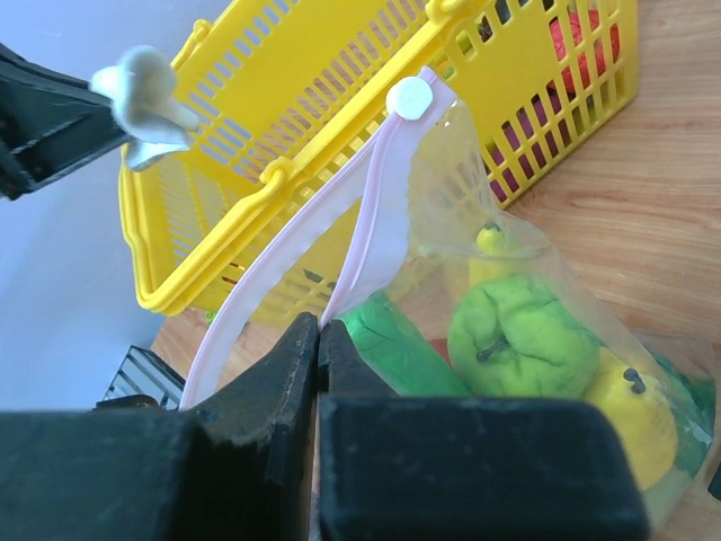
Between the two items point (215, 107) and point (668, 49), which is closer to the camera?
point (668, 49)

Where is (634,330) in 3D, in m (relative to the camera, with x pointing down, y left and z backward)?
(0.046, -0.211, -0.380)

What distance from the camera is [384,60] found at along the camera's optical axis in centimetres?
60.4

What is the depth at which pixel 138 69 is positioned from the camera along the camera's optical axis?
0.802 ft

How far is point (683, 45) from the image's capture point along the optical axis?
45.0 cm

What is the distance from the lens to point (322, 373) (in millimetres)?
102

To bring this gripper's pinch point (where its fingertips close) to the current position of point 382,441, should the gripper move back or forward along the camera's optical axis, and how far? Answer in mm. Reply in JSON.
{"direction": "back", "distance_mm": 117}

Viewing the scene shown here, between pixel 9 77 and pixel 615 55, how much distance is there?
0.43m

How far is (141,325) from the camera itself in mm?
809

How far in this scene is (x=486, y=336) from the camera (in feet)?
0.74

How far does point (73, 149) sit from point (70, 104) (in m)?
0.03

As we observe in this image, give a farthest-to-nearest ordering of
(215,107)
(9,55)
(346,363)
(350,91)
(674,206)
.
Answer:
(350,91)
(215,107)
(674,206)
(9,55)
(346,363)

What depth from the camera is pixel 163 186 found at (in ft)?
1.62

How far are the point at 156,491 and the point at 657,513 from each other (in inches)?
14.14

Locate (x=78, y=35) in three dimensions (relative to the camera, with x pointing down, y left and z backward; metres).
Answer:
(-0.328, 0.394, -0.648)

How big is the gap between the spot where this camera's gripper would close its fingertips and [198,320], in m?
0.63

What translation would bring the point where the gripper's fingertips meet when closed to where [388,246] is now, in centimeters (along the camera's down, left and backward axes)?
(-2.5, -2.2, -1.5)

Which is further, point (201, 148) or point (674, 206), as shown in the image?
point (201, 148)

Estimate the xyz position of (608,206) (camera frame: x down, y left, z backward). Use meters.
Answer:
(-0.056, -0.217, -0.430)

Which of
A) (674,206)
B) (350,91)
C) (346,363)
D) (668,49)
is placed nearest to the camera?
(346,363)

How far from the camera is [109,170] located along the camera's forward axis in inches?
28.18

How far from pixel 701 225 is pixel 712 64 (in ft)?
0.51

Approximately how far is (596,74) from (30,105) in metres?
0.41

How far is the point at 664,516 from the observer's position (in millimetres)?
311

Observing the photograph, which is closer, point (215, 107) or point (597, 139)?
point (597, 139)

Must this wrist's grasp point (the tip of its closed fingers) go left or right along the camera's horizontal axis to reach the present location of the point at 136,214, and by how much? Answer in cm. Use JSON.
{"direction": "left", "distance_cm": 19.3}

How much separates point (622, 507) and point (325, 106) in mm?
630
